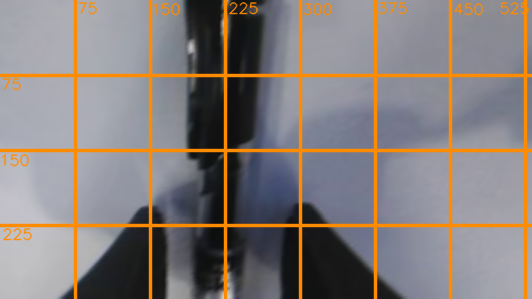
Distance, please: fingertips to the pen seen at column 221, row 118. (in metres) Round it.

0.03 m

